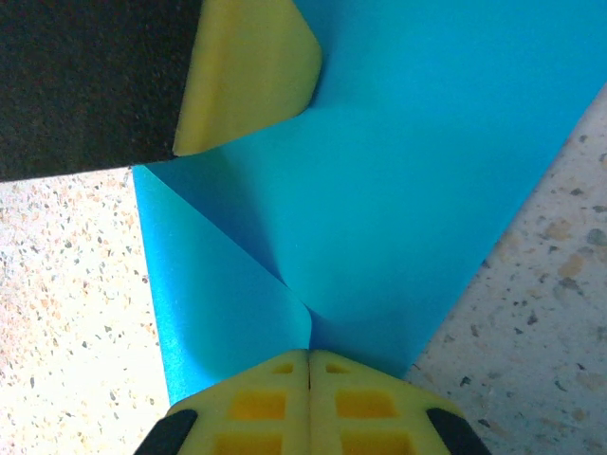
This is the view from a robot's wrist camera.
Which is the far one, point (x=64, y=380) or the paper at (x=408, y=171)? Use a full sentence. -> Of point (x=64, y=380) and the paper at (x=408, y=171), the one sitting further away is point (x=64, y=380).
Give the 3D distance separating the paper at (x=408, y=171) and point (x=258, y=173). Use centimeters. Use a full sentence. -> The vector from the paper at (x=408, y=171) to point (x=258, y=173) has a length of 3.8cm.
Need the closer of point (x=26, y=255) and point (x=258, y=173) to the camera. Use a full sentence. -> Weighing point (x=26, y=255) against point (x=258, y=173) for camera distance, the nearer is point (x=258, y=173).
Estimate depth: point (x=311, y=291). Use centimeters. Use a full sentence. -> The camera's distance to point (x=311, y=291) comes out to 9.2cm.
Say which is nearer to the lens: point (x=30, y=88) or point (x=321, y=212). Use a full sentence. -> Looking at point (x=30, y=88) and point (x=321, y=212), the camera sits closer to point (x=30, y=88).
